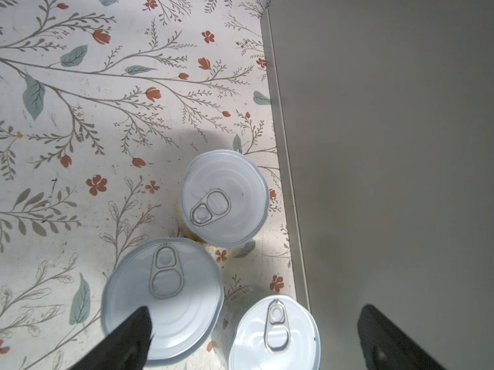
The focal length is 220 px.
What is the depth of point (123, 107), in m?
0.220
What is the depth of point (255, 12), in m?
0.316
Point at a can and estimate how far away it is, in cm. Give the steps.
Location: (165, 276)
Edges: (119, 264), (210, 332)
Size in the image = sqrt((210 - 119)^2 + (332 - 264)^2) = 114 px
True size: about 7.4 cm
Distance = focal length * true size / size in the image = 220 * 7.4 / 114 = 14.3 cm
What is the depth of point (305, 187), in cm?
23.2
